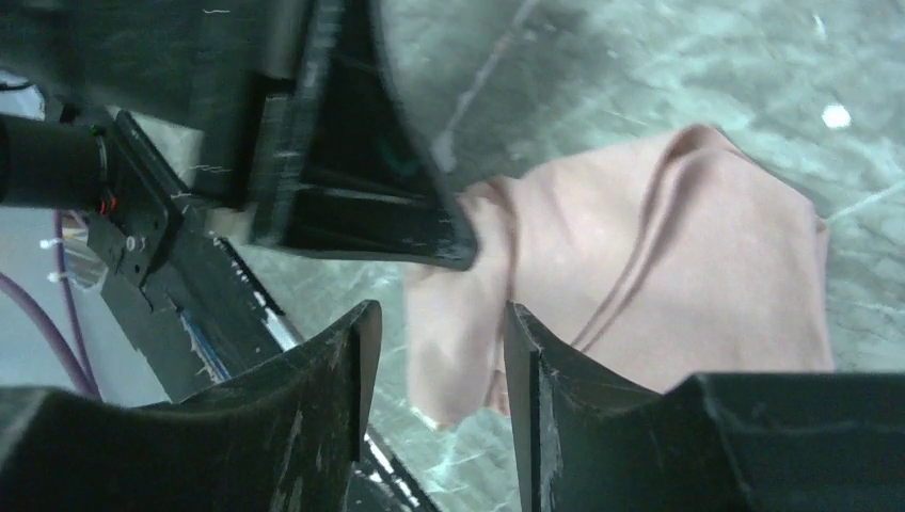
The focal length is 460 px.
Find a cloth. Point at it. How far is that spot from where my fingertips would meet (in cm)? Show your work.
Where the fingertips would meet: at (443, 312), depth ~ 14.9 cm
Cloth: at (654, 245), depth ~ 16.5 cm
Forward = object depth - fingertip depth = 16.5 - 14.9 = 1.6 cm
Right of the fingertips ~ 7.5 cm
Down from the fingertips ~ -2.2 cm
Straight-line distance = sqrt(forward**2 + right**2 + down**2) = sqrt(1.6**2 + 7.5**2 + (-2.2)**2) = 8.0 cm
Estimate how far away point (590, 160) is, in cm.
17.1
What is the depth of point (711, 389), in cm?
3.4
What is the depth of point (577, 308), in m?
0.178
